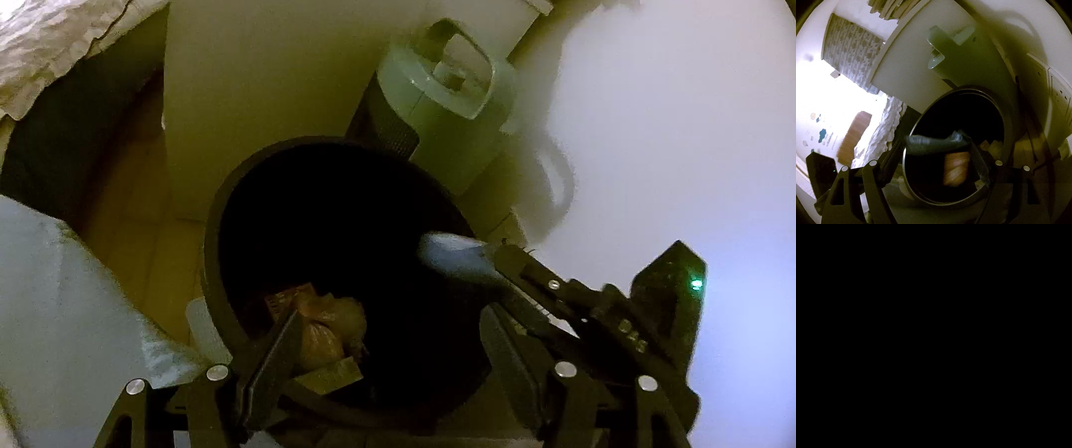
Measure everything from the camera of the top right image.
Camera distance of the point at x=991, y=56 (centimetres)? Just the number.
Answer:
20.1
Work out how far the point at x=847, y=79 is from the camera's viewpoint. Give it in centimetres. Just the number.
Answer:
173.3
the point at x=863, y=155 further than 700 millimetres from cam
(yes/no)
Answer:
Yes
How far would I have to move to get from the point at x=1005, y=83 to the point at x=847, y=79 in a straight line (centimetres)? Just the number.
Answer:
275.9
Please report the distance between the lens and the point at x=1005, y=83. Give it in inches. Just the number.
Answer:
9.7
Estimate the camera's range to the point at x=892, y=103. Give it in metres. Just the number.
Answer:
0.970
